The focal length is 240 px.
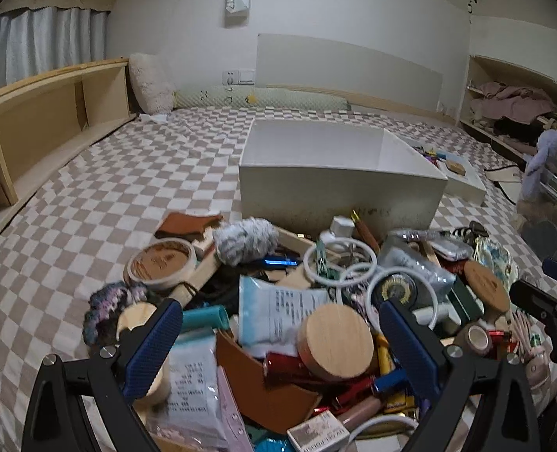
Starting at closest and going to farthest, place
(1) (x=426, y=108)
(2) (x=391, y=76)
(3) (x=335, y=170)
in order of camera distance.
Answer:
(3) (x=335, y=170) < (2) (x=391, y=76) < (1) (x=426, y=108)

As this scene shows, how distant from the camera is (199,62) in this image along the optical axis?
1006mm

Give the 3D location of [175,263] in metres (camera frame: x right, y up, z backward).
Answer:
(-0.127, -0.046, -0.274)

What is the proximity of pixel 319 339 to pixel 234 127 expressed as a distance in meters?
0.778

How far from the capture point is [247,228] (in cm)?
25.2

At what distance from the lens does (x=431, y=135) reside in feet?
3.158

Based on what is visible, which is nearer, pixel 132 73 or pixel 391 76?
pixel 132 73

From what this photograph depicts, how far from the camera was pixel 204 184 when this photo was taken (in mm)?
477

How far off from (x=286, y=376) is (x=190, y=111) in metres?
1.096

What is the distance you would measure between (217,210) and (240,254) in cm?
17.8

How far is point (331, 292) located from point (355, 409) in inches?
4.79

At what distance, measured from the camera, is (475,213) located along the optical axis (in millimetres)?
451

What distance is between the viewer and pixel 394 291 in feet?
0.710

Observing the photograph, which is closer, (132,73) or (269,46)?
(132,73)

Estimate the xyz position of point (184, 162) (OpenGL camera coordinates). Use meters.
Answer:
(-0.233, 0.157, -0.551)

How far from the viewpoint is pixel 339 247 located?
0.952ft

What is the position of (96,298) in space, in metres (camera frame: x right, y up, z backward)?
(-0.204, -0.080, -0.203)

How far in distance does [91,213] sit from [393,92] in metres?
1.526

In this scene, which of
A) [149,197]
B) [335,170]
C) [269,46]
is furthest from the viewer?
[269,46]

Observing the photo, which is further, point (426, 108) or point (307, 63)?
point (426, 108)

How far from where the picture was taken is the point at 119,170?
0.495m

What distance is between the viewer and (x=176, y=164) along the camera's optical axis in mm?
541
